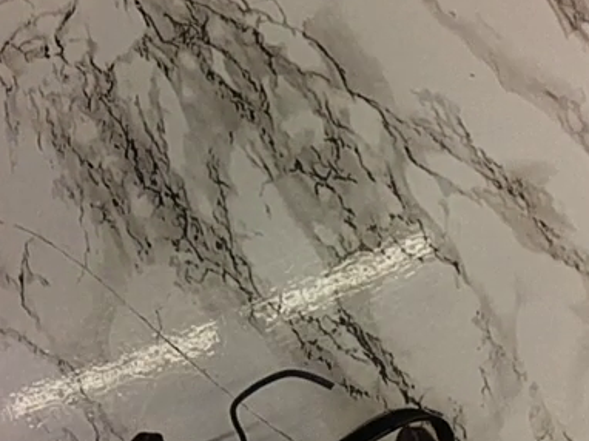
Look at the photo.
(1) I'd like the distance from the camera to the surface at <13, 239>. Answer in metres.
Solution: 0.194 metres.
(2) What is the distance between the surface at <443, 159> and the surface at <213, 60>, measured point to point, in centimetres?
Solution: 10.7 centimetres.
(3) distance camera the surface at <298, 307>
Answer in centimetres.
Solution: 20.1 centimetres.
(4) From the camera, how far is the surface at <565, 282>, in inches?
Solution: 8.4 inches.
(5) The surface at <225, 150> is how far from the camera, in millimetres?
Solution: 211 millimetres.
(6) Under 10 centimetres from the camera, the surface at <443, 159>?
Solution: No.
